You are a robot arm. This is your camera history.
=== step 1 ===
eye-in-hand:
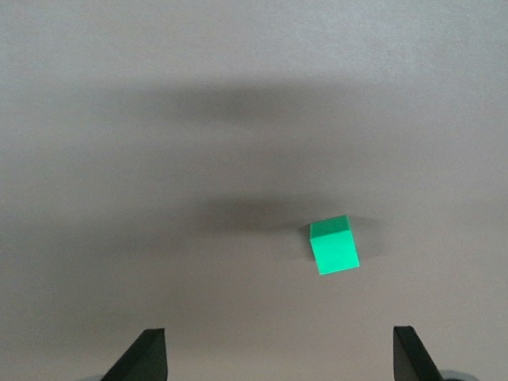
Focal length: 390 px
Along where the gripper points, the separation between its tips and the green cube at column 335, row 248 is 6.5in.
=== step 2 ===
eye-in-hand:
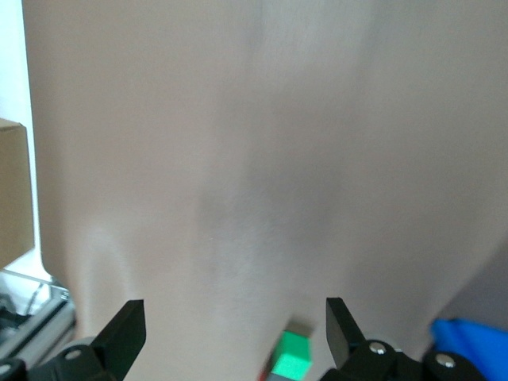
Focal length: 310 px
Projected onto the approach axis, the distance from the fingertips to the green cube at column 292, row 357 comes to 7.1in.
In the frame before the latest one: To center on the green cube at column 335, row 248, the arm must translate right.
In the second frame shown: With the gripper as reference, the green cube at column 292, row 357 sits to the right.
